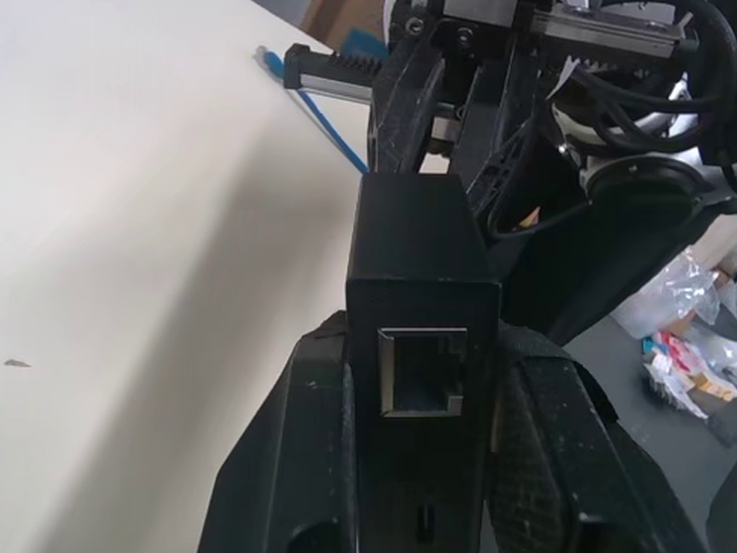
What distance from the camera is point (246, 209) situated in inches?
12.25

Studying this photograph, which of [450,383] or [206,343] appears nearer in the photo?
[450,383]

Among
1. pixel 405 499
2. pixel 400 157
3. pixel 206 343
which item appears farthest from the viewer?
pixel 206 343

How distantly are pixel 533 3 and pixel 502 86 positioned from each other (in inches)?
1.11

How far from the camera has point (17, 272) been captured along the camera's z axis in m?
0.205

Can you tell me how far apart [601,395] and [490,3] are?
0.119m

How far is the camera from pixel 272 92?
1.467 ft

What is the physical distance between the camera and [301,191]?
1.162 feet

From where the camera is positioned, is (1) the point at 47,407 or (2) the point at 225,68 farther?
(2) the point at 225,68

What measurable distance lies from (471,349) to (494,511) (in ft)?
0.077

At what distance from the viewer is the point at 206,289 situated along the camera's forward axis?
250 millimetres

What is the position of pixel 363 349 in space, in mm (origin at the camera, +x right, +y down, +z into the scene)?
(-1, 10, 78)

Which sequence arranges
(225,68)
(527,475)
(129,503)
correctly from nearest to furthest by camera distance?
(527,475)
(129,503)
(225,68)

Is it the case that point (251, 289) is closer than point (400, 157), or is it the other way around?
point (400, 157)

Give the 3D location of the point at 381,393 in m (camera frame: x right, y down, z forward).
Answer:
(0.002, 0.016, 0.081)

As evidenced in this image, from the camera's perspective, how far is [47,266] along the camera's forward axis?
21.4 centimetres

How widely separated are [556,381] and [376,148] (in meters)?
0.075

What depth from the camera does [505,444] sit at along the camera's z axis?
77 mm

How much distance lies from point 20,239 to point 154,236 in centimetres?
5.4

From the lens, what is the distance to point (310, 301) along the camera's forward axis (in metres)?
0.280

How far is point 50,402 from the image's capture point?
176 mm

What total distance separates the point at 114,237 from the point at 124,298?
3.5 cm

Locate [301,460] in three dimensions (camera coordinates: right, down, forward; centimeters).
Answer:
(-0.7, 2.0, 6.3)
